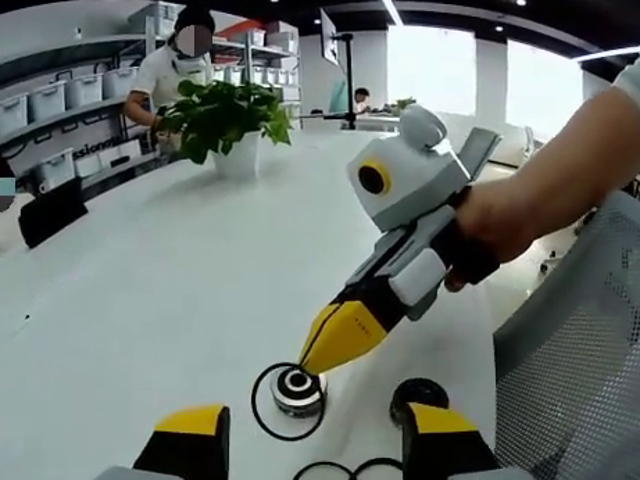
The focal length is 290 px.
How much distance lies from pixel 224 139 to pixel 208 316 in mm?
551

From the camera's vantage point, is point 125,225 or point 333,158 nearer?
point 125,225

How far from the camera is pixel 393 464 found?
147 mm

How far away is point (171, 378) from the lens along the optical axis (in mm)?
215

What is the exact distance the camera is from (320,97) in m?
4.633

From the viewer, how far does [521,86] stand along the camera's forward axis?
147.04 inches

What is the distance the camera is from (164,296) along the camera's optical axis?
12.67 inches

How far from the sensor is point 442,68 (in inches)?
165.56

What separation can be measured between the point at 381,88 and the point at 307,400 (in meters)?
5.345

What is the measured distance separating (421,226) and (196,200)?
1.933ft

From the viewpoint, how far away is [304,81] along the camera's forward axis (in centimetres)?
462.1

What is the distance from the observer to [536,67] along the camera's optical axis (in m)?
3.449

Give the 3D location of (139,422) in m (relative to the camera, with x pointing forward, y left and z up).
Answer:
(0.170, 0.149, -0.141)

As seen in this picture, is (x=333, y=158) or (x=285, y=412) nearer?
(x=285, y=412)

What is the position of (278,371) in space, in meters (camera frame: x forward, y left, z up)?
(0.202, 0.032, -0.097)

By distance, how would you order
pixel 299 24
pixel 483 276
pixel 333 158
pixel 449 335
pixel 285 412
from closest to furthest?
pixel 285 412, pixel 483 276, pixel 449 335, pixel 333 158, pixel 299 24

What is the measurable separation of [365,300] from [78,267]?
0.528 metres
